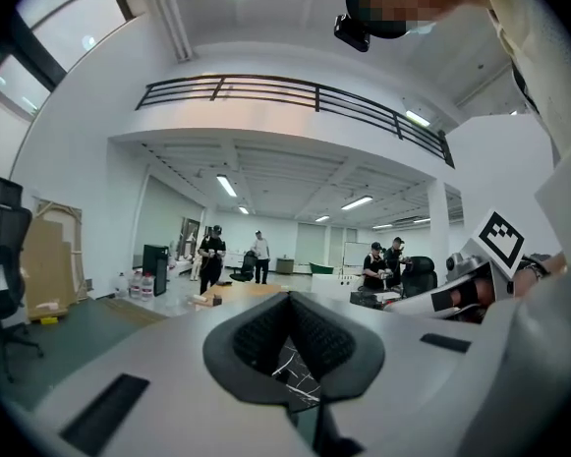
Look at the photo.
Are the camera and the surface at <331, 139> separated by more than 3 m?
No.
What's the range from the camera to the surface at <160, 264>?
Approx. 2.83 m.
Say the depth of the surface at <397, 183>.
Approx. 2.84 m.
distance from camera to the surface at <327, 163>?
Approx. 2.54 m.
Guess how far the surface at <342, 105> is from the lens.
Approx. 1.99 m.
Range to the surface at <164, 160>?
Approx. 2.76 m.
How far does the camera sit from the surface at <298, 110>?
Approx. 1.65 m.
